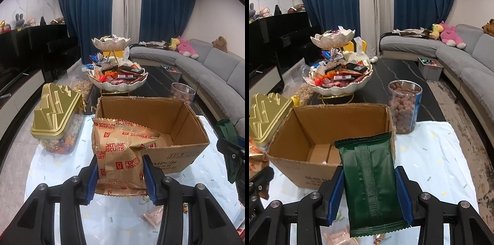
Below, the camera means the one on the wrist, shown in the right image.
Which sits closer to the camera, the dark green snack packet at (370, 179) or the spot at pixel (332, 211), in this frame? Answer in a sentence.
The spot at pixel (332, 211) sits closer.
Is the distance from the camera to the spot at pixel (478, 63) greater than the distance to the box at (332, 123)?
Yes.
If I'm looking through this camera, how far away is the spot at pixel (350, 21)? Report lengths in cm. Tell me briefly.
Estimated at 195 centimeters.
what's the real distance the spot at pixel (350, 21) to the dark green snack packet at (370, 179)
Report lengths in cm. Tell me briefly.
Approximately 262 centimeters.
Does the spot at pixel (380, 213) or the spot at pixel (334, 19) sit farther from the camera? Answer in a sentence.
The spot at pixel (334, 19) sits farther back.
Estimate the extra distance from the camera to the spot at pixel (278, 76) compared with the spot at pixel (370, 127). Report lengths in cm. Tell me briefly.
Something like 106 centimeters.
